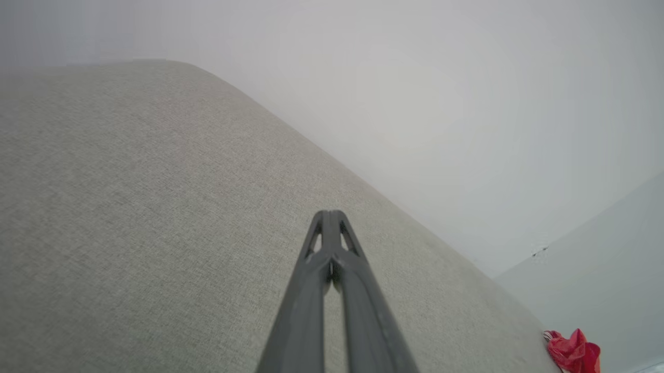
Question: how far the spot at (296, 100) from the spot at (218, 280)
Measure in centimetres.
Answer: Approximately 51.6 centimeters.

Question: So which is further, the spot at (296, 100) or the spot at (427, 254)?
Answer: I'd go with the spot at (296, 100).

Question: Distance of the spot at (471, 49) from the lens, in centimetres?
Answer: 53.8 centimeters from the camera.

Question: how far away is the spot at (225, 165) from the camera in this shot
Measure in centimetres.
Answer: Approximately 28.9 centimeters.

Question: What's the distance from my viewpoint to the spot at (141, 233), in centimetres?
Answer: 18.6 centimeters, roughly.

